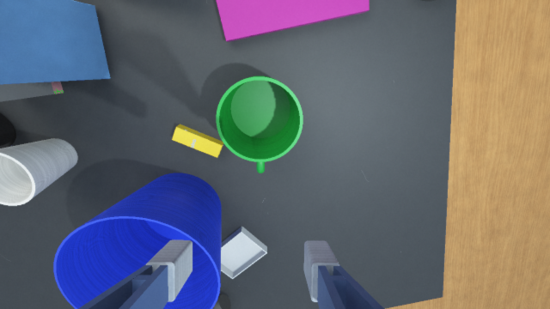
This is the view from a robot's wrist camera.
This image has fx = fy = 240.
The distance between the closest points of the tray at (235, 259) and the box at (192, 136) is 134 mm.
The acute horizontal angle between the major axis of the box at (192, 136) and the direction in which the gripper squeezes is 24°.
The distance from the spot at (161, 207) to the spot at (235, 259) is 225 mm.
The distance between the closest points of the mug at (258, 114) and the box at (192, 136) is 28 mm.
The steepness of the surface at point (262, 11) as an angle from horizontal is 0°.
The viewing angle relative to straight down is 21°.
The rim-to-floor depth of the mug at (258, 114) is 73 mm.
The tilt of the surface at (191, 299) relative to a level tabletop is 81°.
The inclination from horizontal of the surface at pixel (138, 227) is 81°.
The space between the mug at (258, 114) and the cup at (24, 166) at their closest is 217 mm.
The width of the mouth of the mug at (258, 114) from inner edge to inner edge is 87 mm.
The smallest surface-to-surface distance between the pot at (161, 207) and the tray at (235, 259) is 28 mm.
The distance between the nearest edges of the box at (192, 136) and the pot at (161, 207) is 46 mm.
